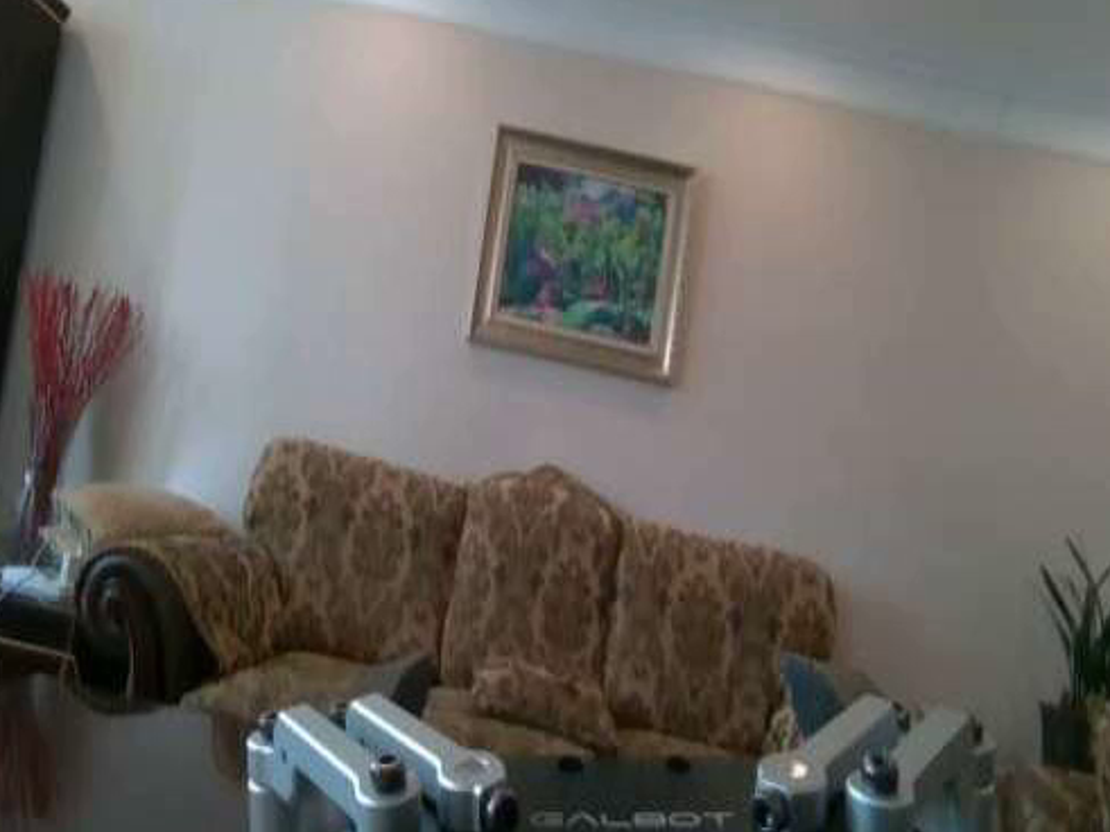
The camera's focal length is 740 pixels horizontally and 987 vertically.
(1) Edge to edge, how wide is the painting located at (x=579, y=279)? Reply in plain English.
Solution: Close to 0.77 m.
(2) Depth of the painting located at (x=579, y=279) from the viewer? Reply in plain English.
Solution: 2.89 m, roughly.
